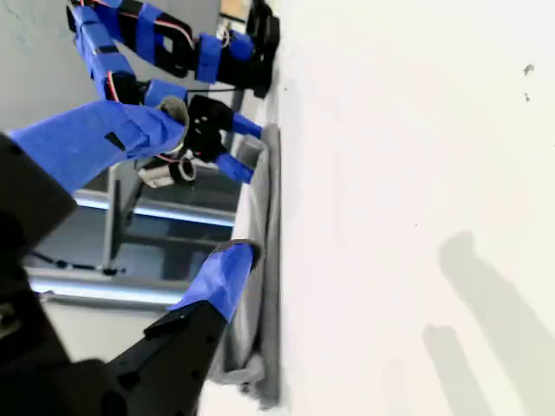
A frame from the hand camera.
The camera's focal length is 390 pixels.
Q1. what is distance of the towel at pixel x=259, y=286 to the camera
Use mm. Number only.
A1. 382

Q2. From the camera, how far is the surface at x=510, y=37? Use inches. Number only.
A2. 5.6

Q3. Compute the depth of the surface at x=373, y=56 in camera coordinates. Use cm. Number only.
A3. 25.3

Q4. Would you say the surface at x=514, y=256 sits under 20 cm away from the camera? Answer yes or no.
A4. yes

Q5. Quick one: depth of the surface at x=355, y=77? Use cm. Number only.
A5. 27.5

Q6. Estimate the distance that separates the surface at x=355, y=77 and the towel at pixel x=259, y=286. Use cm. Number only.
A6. 21.2

